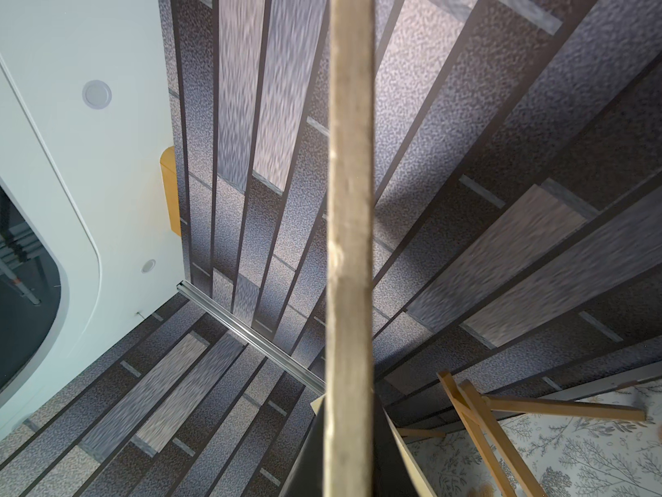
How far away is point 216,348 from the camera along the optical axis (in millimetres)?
968

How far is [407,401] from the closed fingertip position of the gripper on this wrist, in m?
0.82

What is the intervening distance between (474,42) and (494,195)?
184 millimetres

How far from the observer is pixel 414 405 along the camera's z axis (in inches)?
31.10

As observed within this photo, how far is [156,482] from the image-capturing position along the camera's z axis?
0.75 metres

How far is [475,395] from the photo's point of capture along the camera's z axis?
12.44 inches

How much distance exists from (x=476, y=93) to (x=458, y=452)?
2.300 ft

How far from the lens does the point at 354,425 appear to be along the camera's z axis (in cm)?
6.0

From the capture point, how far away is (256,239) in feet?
2.34

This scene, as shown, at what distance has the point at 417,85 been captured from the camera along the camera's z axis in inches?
14.44

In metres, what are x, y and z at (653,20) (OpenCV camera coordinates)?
(0.298, -0.197, 0.239)

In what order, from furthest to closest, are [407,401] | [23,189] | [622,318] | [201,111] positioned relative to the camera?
[23,189]
[407,401]
[201,111]
[622,318]

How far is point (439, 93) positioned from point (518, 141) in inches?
4.58

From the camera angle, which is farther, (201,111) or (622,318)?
(201,111)

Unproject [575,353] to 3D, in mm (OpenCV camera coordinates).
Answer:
(419, 166, 448)

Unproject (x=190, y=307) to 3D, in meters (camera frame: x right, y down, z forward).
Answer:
(-0.488, 0.195, 1.005)

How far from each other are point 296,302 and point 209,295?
0.44m

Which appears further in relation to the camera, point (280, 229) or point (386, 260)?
point (280, 229)

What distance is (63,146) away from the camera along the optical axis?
1.38 metres

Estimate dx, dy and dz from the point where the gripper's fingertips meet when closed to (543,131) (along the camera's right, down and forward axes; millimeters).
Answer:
(253, -184, 229)

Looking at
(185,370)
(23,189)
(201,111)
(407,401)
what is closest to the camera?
(201,111)

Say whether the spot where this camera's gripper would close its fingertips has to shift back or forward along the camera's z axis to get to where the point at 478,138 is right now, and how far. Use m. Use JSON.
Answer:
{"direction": "forward", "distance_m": 0.269}

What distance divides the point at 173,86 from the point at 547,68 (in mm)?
635

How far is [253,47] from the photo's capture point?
458 mm

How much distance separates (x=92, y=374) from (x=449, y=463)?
0.98 metres

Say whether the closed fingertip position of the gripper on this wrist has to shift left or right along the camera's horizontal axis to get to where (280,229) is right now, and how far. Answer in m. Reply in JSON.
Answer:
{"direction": "left", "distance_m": 0.119}

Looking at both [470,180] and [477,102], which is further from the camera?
[470,180]
